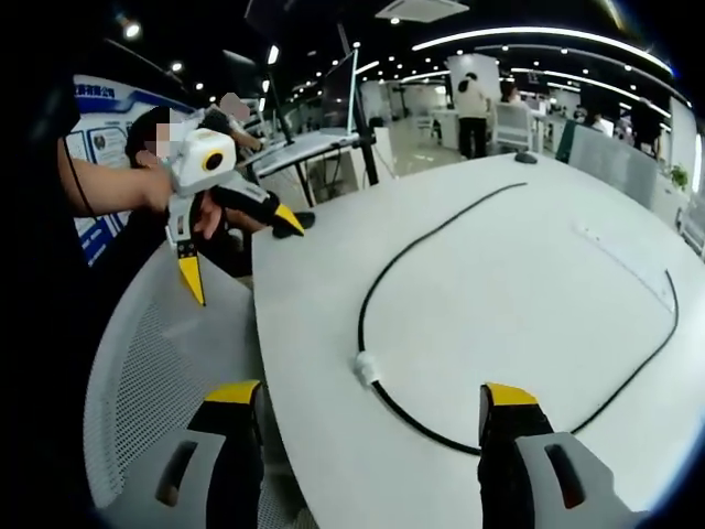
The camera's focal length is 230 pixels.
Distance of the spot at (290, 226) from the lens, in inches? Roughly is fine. 11 in
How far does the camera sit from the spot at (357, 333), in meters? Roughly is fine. 0.25 m
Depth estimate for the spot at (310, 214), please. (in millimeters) 490 mm
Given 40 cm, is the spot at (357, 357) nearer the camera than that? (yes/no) yes
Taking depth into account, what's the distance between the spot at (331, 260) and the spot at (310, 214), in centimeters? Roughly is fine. 17 cm
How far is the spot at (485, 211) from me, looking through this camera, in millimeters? 414 mm
